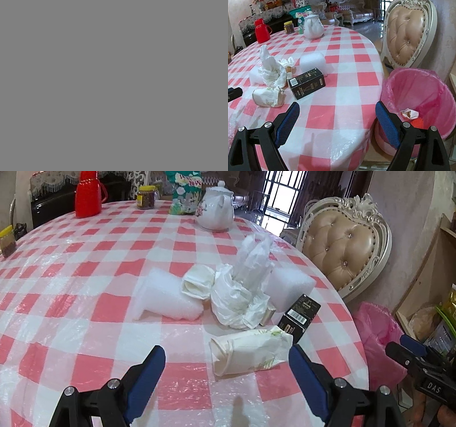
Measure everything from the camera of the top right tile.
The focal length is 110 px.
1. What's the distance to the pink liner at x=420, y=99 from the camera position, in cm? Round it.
Roughly 30 centimeters.
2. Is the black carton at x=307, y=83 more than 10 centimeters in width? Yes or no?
No.
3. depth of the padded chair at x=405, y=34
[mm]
Roughly 454 millimeters.
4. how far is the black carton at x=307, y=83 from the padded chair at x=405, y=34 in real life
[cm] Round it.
Roughly 54 centimeters.
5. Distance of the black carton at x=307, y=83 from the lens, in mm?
Roughly 235 millimeters.
